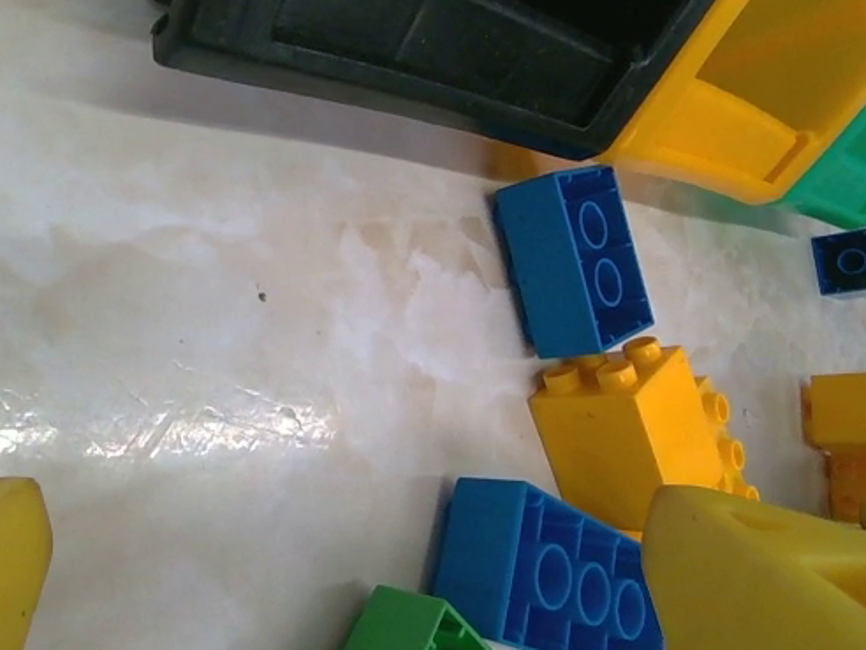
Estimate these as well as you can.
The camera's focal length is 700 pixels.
1. right or left: gripper position relative to the small blue brick at pixel (858, 263) in the photo?
left
2. Imagine someone sliding the blue lego at pixel (560, 222) over to the small blue brick at pixel (858, 263). Right or left, in the image?
right
3. The small blue brick at pixel (858, 263) stays put; to reach it, must the blue lego at pixel (560, 222) move farther from the camera or closer to it?
farther
4. camera frame: the location of the small blue brick at pixel (858, 263) relative to the yellow lego at pixel (627, 421), as left/right, up/down, forward/back distances?
19.7 cm right, then 4.0 cm up, then 18.4 cm forward
5. Which direction on screen, down or up, brings the blue lego at pixel (560, 222) to the yellow lego at pixel (627, 421)?
down
